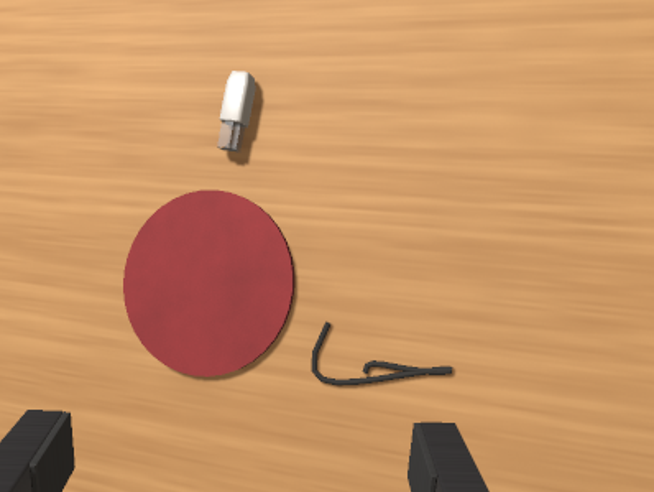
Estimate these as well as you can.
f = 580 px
If the end effector wanted to touch the plug near (235,111), how should it shift along each of its own axes?
=> left by 0.020 metres, up by 0.068 metres, forward by 0.199 metres
Which side of the fingers is the coaster near (209,283) on, and how far over?
=> left by 0.036 metres
Could you work out how far sideways the hand needs to shift to line up with the point at (437,384)?
=> right by 0.083 metres
What distance along the pointing axis separates the jaws from the coaster near (209,283)?
=> roughly 0.175 metres
